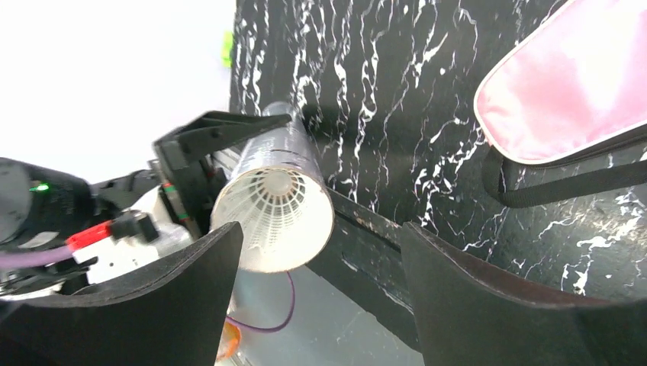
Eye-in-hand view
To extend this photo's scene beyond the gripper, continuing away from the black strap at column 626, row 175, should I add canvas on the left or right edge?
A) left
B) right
A

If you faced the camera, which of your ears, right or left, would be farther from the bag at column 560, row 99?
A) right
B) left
A

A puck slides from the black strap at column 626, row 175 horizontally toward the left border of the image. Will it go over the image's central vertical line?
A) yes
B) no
A

